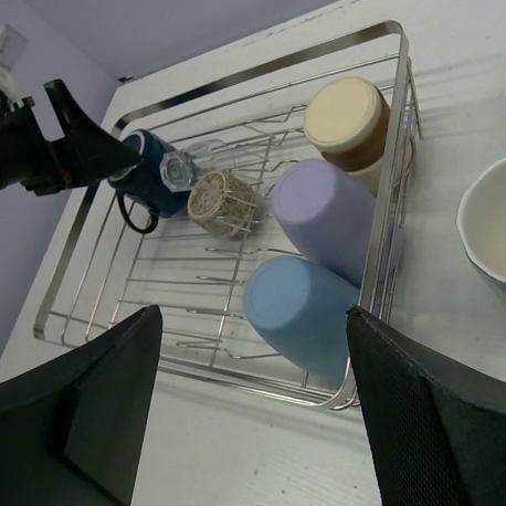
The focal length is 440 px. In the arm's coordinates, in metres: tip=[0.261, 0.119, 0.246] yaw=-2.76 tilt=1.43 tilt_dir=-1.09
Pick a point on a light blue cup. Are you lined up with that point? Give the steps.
Light blue cup: pixel (297, 302)
Going straight down, the gripper lands at: (448, 401)
Gap right in the picture ≈ -0.040 m
Gap up in the picture ≈ 0.042 m
Picture right, in the arm's axes = (cos(yaw), sin(yaw)) = (cos(-2.76), sin(-2.76)) = (-0.928, -0.372)
Picture up, in the arm's axes = (-sin(yaw), cos(yaw)) = (0.372, -0.928)
Move = gap right × picture right + gap up × picture up = -0.040 × (-0.928, -0.372) + 0.042 × (0.372, -0.928) = (0.053, -0.024) m
Target = tip + move = (0.261, 0.119) + (0.053, -0.024) = (0.314, 0.095) m
Distance to move = √(0.053² + (-0.024)²) = 0.058 m
Lined up (within 0.02 m)? 0.058 ≥ 0.02, so no
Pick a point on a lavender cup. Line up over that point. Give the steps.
Lavender cup: pixel (325, 208)
Going straight down, the gripper lands at: (448, 401)
Gap right in the picture ≈ -0.019 m
Gap up in the picture ≈ 0.103 m
Picture right, in the arm's axes = (cos(yaw), sin(yaw)) = (cos(-2.76), sin(-2.76)) = (-0.928, -0.372)
Picture up, in the arm's axes = (-sin(yaw), cos(yaw)) = (0.372, -0.928)
Move = gap right × picture right + gap up × picture up = -0.019 × (-0.928, -0.372) + 0.103 × (0.372, -0.928) = (0.056, -0.089) m
Target = tip + move = (0.261, 0.119) + (0.056, -0.089) = (0.317, 0.030) m
Distance to move = √(0.056² + (-0.089)²) = 0.105 m
Lined up before the move (within 0.02 m)? 0.105 ≥ 0.02, so no
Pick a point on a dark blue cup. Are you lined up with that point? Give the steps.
Dark blue cup: pixel (138, 182)
Going straight down, the gripper lands at: (448, 401)
Gap right in the picture ≈ -0.269 m
Gap up in the picture ≈ 0.263 m
Picture right, in the arm's axes = (cos(yaw), sin(yaw)) = (cos(-2.76), sin(-2.76)) = (-0.928, -0.372)
Picture up, in the arm's axes = (-sin(yaw), cos(yaw)) = (0.372, -0.928)
Move = gap right × picture right + gap up × picture up = -0.269 × (-0.928, -0.372) + 0.263 × (0.372, -0.928) = (0.347, -0.144) m
Target = tip + move = (0.261, 0.119) + (0.347, -0.144) = (0.608, -0.025) m
Distance to move = √(0.347² + (-0.144)²) = 0.376 m
Lined up (within 0.02 m)? 0.376 ≥ 0.02, so no
